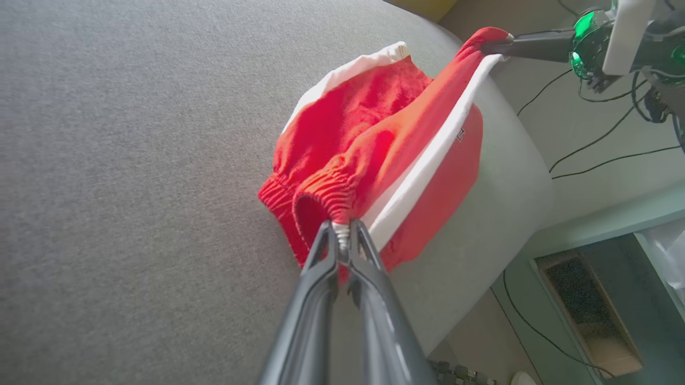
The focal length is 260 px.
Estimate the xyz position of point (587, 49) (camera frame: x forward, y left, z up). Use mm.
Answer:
(241, -240, 152)

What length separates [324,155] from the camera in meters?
0.184

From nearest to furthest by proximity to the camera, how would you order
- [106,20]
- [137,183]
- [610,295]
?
[137,183]
[106,20]
[610,295]

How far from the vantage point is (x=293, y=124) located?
183 mm

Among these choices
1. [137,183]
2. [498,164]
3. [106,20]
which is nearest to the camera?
[137,183]

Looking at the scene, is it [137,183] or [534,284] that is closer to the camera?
[137,183]

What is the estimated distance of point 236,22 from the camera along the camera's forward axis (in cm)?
22.1

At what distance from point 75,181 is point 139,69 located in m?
0.083

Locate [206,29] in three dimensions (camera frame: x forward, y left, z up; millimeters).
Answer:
(201, 107, 138)

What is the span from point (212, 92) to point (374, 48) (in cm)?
23.6

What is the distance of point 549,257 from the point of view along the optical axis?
28.43 inches

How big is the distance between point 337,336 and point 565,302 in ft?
2.931

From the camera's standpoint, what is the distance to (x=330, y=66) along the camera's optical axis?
0.264m

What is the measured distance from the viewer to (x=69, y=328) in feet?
0.343

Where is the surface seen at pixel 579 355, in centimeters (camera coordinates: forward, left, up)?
(74.6, -71.1, -45.7)

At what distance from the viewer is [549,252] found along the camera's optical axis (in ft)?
2.269

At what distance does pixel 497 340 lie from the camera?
30.67 inches

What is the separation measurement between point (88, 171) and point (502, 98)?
27.73 inches

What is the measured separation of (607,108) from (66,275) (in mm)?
1068

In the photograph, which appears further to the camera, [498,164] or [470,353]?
[470,353]

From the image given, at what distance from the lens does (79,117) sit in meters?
0.132

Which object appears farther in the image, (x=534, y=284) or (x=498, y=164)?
(x=534, y=284)

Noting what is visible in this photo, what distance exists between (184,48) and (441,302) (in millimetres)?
302
